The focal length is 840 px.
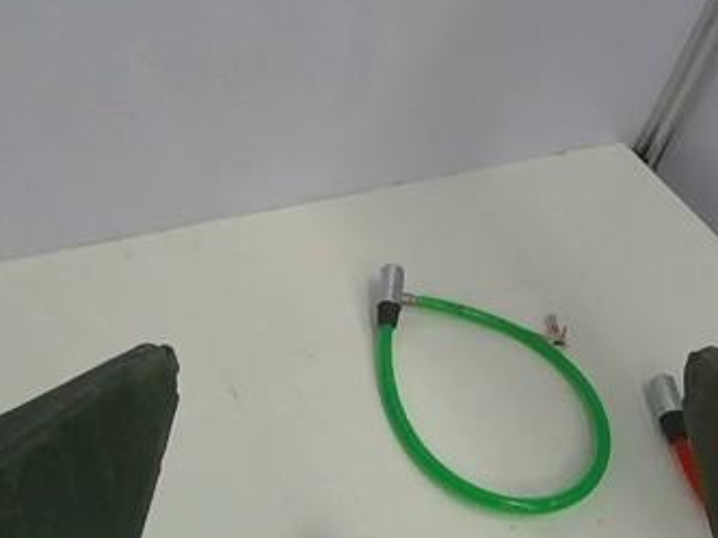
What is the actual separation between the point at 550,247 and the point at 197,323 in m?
0.37

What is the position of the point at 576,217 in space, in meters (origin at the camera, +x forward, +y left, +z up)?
(0.903, -0.239, 0.057)

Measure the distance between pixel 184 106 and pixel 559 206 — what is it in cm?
42.4

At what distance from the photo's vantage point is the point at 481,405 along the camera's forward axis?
705 millimetres

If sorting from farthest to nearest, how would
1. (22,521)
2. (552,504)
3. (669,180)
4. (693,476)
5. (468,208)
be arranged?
(669,180) → (468,208) → (693,476) → (552,504) → (22,521)

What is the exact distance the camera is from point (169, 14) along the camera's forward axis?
62.8 cm

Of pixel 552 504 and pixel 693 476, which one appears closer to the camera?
pixel 552 504

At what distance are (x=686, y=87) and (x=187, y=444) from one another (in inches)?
27.71

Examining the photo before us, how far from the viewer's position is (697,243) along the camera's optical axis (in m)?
0.91

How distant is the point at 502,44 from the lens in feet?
2.64

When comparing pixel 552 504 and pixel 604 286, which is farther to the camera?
pixel 604 286

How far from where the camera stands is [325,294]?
762 millimetres

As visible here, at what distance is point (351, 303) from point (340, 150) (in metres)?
0.15

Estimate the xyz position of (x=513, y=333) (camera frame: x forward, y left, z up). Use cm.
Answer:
(76.1, -14.2, -5.9)

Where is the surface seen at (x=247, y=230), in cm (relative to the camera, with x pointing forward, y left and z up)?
(80.4, 10.2, 3.7)

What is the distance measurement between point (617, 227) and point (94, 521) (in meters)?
0.85

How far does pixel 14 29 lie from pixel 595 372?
540mm

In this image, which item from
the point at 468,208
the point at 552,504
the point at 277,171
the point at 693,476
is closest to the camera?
the point at 552,504

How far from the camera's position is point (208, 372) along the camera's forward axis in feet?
2.24

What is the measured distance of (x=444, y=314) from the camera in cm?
76.9

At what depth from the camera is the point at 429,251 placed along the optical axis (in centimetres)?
82.4

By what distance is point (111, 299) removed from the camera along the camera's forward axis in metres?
0.72

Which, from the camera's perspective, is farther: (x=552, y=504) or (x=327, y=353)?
(x=327, y=353)
